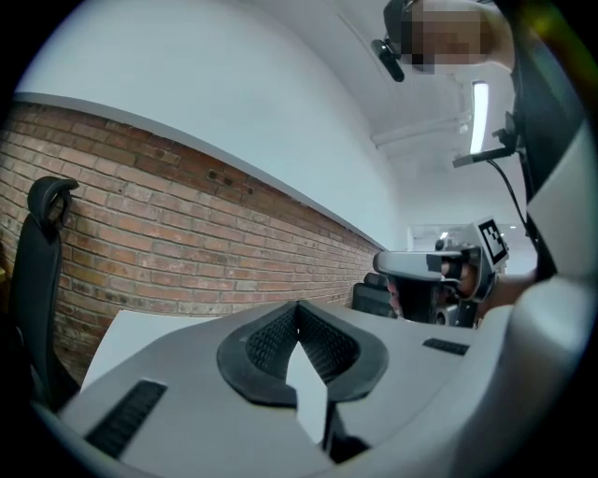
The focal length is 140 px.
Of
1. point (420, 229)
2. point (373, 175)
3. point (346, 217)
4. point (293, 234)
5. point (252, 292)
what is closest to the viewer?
point (252, 292)

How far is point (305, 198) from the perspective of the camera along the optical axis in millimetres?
768

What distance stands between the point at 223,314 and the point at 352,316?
0.716m

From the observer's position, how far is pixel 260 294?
2.383ft

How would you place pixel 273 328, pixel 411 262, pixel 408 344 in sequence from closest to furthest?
1. pixel 408 344
2. pixel 273 328
3. pixel 411 262

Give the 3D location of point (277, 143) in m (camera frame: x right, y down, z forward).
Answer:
(-0.095, -0.438, 0.583)

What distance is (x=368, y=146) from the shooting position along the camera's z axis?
1438 mm

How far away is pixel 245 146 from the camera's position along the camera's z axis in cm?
48.4

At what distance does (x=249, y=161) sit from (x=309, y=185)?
353 mm

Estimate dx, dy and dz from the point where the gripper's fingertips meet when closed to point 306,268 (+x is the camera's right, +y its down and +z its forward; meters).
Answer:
(0.057, 0.165, 0.858)

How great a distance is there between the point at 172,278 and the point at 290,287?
64.1 cm

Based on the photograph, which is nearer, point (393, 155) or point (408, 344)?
point (408, 344)

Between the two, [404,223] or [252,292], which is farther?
[404,223]

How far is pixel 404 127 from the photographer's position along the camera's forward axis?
130.6 centimetres

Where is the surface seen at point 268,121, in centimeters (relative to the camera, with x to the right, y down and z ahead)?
(-13.3, -53.4, 53.8)

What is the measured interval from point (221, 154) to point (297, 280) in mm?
814

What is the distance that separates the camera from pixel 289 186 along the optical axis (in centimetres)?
65.6

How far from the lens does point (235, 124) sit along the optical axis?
1.454 feet

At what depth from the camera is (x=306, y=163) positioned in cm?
72.4

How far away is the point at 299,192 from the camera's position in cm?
70.9

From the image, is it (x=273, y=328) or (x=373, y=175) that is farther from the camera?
(x=373, y=175)

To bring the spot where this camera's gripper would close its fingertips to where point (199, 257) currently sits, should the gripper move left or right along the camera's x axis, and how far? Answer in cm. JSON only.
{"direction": "left", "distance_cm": 41.9}

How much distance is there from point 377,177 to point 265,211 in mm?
1593

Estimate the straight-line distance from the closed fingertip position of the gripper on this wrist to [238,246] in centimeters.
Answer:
60.3

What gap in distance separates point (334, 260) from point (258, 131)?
1079 millimetres

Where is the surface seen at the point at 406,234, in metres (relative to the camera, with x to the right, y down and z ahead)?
(2.700, -0.059, 2.983)

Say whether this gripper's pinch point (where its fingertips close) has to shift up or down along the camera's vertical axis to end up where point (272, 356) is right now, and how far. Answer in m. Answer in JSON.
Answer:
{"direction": "down", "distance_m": 0.024}
